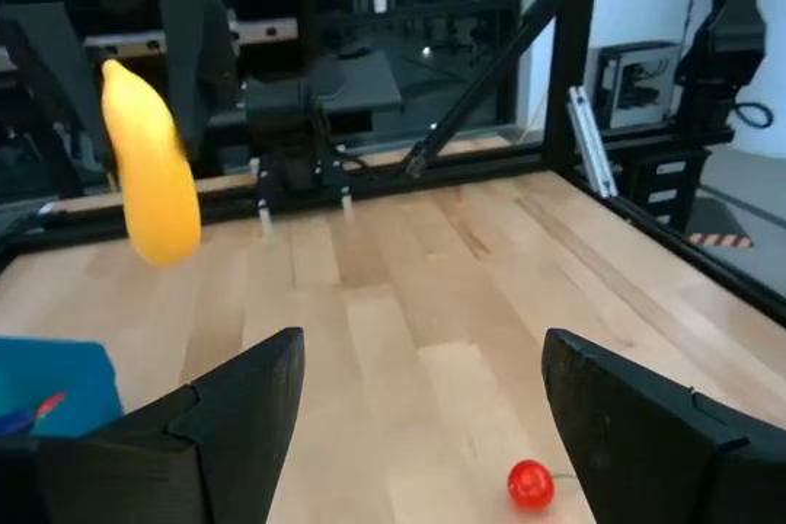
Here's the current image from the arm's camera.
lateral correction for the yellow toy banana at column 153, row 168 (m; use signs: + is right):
-0.105
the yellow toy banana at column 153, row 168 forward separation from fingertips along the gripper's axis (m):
0.098
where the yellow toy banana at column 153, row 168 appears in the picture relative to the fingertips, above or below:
above
